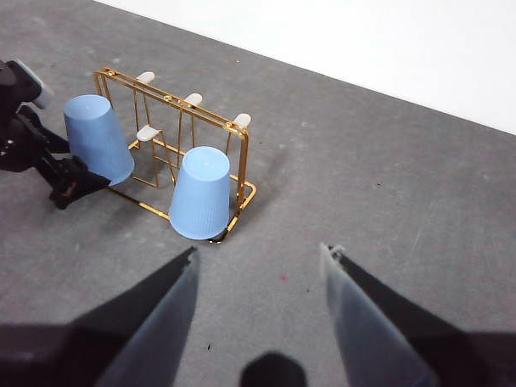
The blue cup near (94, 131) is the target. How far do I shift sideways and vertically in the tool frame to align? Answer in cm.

21.1 to the left, then 4.0 down

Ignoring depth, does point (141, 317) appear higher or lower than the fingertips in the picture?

lower

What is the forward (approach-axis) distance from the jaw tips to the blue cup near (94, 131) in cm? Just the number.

34.5

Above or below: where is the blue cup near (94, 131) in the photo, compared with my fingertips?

above

